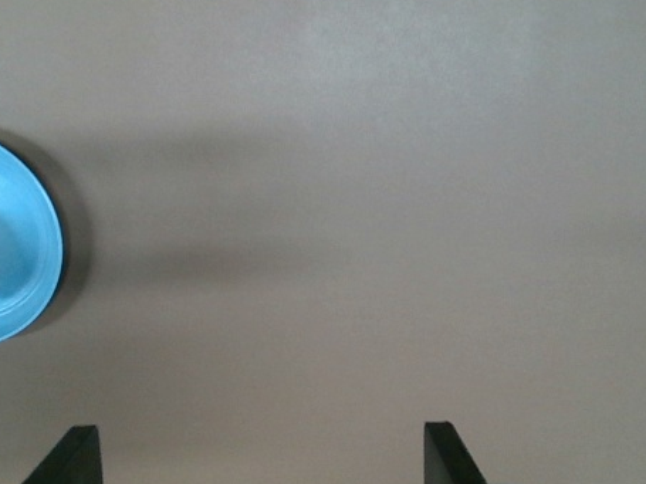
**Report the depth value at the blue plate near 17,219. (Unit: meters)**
0.469 m

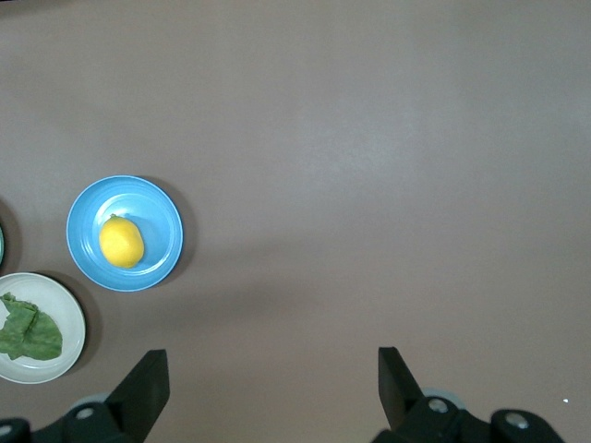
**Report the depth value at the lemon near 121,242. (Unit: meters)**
0.564 m

